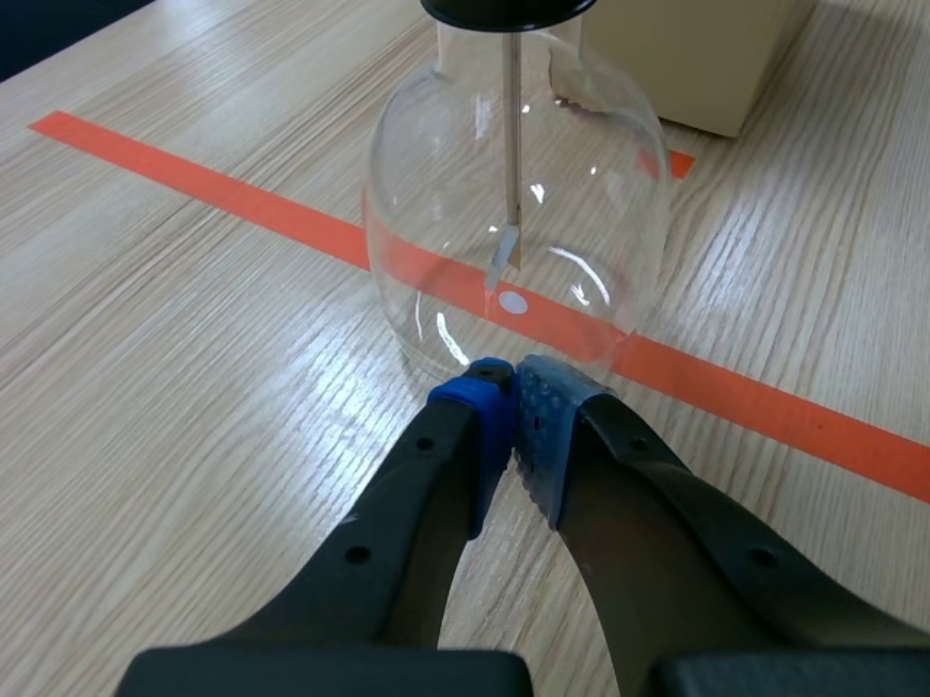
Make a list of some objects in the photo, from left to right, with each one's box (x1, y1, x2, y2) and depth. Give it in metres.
1. orange tape strip: [31, 112, 930, 502]; 0.177 m
2. clear glass jar: [363, 23, 668, 379]; 0.226 m
3. cardboard box: [562, 0, 814, 136]; 0.256 m
4. orange tape strip: [670, 150, 695, 179]; 0.268 m

